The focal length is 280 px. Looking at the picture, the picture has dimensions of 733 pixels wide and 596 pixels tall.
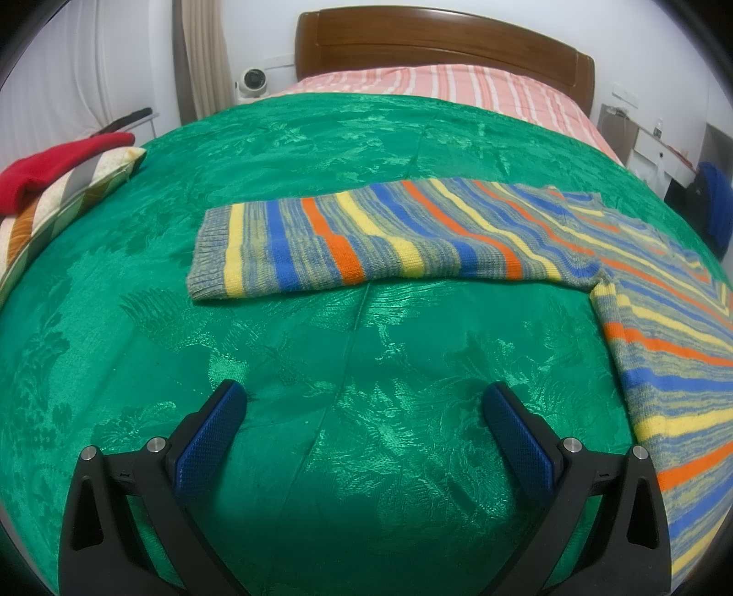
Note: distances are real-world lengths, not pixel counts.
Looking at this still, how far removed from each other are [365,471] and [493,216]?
0.184 meters

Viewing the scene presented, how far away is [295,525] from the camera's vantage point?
68 mm

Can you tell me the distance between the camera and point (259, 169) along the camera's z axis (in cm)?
23.9

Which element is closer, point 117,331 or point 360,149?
point 117,331

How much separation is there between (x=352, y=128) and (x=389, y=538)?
1.417 ft

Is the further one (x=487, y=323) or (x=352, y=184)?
(x=352, y=184)

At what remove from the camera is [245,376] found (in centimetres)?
10.3

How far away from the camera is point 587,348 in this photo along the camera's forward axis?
11.1 centimetres

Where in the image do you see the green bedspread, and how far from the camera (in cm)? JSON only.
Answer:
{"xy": [320, 348], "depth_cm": 11.1}

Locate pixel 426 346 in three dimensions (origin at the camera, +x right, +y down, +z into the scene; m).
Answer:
(0.025, 0.015, 0.112)

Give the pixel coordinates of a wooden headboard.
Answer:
(439, 41)

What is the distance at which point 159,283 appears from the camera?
0.437 feet

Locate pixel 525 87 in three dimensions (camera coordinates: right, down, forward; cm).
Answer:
(79.8, -108.3, 91.0)

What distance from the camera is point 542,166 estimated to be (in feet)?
1.042

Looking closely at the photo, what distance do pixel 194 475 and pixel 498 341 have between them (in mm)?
124

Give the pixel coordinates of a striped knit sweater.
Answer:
(664, 330)

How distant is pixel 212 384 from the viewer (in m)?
0.099

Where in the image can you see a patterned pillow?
(50, 206)

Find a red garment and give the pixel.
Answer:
(55, 160)

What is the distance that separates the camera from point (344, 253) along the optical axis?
132 mm

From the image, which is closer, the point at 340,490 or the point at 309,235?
the point at 340,490

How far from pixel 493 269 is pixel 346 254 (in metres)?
0.075
